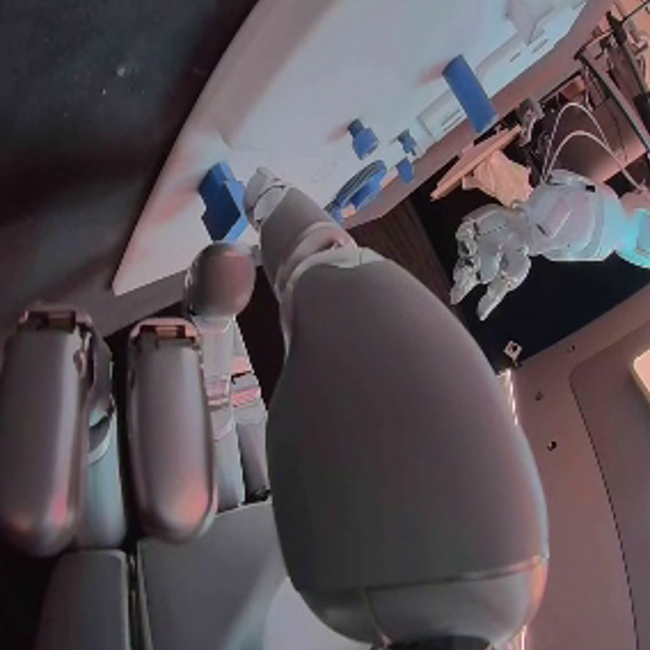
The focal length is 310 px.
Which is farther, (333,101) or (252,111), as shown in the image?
(333,101)

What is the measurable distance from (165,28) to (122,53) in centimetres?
1.3

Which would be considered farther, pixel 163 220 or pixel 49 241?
pixel 163 220

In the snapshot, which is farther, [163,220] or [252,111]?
[163,220]

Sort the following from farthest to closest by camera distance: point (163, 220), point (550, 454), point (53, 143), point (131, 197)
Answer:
point (550, 454) → point (163, 220) → point (131, 197) → point (53, 143)

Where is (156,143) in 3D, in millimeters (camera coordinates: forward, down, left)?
(94, -53, 60)

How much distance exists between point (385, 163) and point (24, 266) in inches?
12.77

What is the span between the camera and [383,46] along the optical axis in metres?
0.10

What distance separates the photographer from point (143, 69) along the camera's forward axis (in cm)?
6.5

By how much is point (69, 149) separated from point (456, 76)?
186 millimetres

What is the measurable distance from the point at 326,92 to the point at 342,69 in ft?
0.03

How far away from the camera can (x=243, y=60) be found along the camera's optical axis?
81mm

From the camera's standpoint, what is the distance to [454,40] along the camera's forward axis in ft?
0.41

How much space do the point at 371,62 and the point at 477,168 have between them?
185.3cm

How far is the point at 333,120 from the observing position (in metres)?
0.13

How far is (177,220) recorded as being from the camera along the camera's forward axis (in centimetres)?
14.4

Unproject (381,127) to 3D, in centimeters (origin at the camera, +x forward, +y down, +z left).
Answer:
(18.5, -10.3, -3.8)

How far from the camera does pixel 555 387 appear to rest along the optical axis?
2231 mm

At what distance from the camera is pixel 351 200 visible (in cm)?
30.0

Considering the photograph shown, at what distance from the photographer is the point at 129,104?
0.231 ft

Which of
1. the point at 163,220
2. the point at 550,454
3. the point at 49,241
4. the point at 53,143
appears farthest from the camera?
the point at 550,454

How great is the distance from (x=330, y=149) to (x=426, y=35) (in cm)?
7.4

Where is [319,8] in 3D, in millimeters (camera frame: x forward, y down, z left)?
(70, -72, 0)
